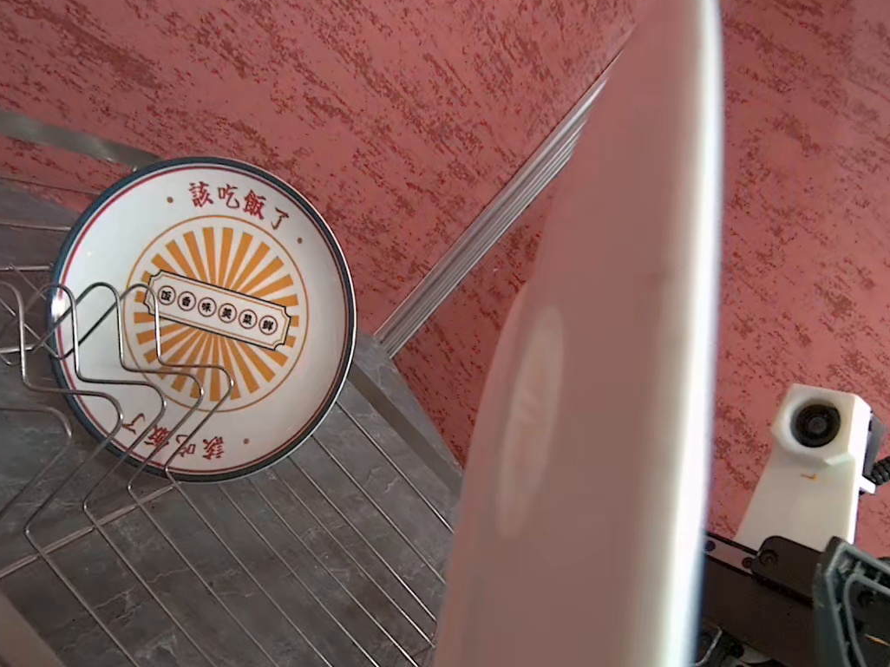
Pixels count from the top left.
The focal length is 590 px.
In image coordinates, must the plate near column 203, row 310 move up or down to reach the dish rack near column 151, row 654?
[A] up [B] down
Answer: [B]
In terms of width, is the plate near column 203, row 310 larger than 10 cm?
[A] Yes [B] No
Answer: [A]
